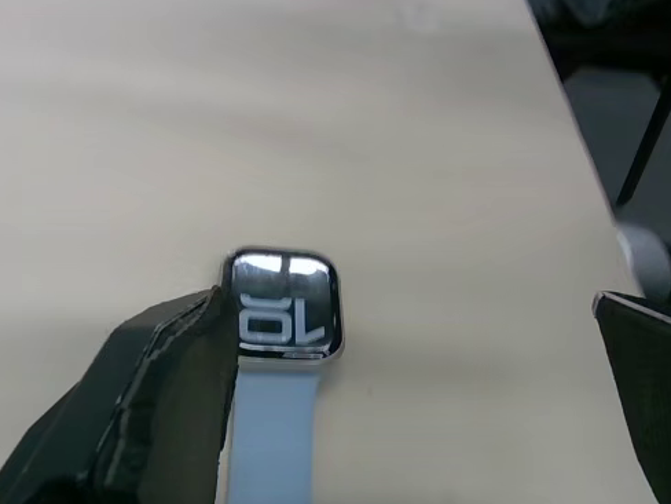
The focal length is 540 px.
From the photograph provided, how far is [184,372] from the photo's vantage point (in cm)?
7.1

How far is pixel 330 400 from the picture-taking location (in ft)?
0.517

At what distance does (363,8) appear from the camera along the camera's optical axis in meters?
0.322

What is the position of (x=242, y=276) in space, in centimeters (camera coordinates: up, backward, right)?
(-0.8, -17.7, -3.0)

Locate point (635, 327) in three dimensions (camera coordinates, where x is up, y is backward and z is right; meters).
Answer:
(-0.012, -0.085, 0.049)

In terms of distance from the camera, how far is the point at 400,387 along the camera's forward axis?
16.3 centimetres

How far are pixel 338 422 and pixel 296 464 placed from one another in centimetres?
1.7

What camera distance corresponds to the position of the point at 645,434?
8.0 centimetres

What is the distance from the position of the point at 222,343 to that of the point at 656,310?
0.069m

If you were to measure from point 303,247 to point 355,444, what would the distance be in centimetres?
7.2

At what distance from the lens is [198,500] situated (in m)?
0.072

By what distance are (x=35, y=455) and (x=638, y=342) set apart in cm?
8.5

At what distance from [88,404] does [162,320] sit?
1.8 centimetres

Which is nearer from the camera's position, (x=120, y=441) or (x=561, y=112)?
(x=120, y=441)

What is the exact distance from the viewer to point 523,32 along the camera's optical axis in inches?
14.00

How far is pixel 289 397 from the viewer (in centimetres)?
15.6

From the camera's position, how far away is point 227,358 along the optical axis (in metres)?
0.091

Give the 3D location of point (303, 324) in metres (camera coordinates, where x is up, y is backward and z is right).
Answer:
(-0.023, -0.170, -0.010)

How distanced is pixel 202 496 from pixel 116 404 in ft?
0.074
